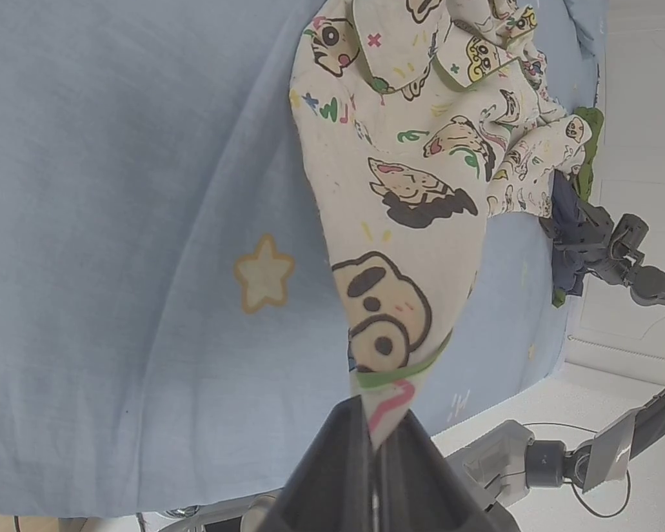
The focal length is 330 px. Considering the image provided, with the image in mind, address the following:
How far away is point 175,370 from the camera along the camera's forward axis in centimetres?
14.1

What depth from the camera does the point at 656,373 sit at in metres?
0.667

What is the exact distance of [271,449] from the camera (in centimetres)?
18.5

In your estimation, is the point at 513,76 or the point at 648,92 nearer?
the point at 513,76

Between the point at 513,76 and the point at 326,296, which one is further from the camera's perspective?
the point at 513,76

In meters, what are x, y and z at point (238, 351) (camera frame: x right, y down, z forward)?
(-0.046, 0.042, 0.162)

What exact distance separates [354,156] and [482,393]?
1.359 feet

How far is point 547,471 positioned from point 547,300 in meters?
0.337

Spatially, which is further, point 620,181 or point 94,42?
point 620,181

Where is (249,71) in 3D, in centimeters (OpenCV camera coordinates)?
(-4.0, -8.8, 13.7)

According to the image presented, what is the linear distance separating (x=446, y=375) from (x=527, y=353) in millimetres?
349

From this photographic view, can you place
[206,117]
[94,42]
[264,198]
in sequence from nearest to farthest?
1. [94,42]
2. [206,117]
3. [264,198]

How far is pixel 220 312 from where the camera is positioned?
0.152m

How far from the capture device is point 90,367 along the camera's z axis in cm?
11.6

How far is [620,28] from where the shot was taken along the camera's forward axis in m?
0.823

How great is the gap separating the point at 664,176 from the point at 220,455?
1.265m

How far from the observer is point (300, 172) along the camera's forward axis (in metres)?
0.168

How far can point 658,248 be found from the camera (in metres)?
0.713

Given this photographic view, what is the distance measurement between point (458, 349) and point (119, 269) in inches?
12.49

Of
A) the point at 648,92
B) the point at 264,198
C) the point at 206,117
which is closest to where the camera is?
the point at 206,117

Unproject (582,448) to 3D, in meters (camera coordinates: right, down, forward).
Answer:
(0.382, 0.302, 0.410)

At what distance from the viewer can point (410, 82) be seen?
0.193m

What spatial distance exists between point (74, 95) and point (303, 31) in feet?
0.363
